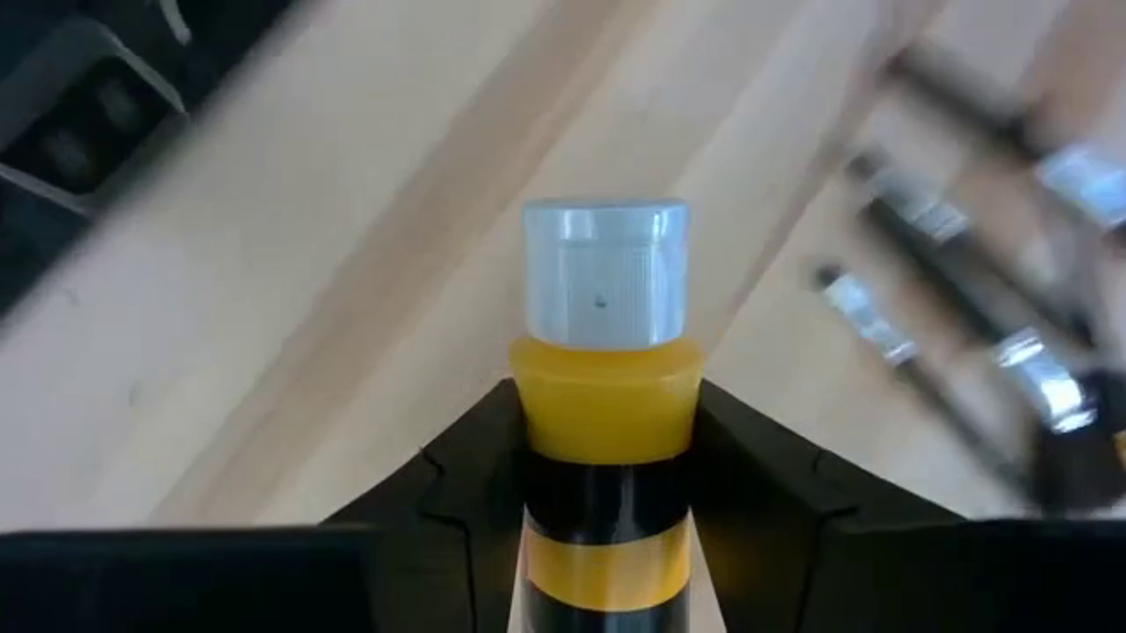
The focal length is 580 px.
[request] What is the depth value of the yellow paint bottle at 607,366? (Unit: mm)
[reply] 85 mm
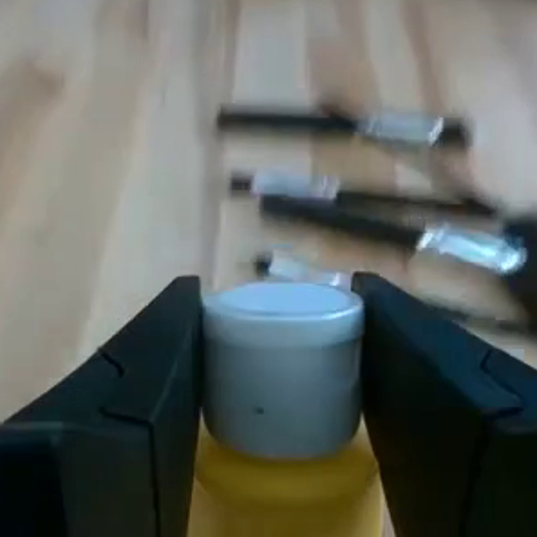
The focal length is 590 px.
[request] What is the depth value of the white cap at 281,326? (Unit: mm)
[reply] 84 mm
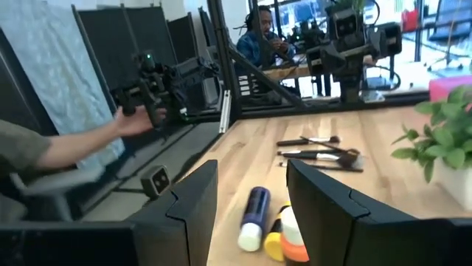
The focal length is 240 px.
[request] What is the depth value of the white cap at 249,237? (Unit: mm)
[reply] 292 mm
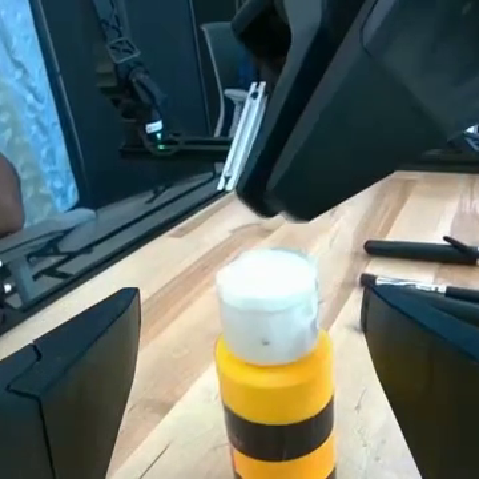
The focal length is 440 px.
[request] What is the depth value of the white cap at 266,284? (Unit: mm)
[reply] 106 mm
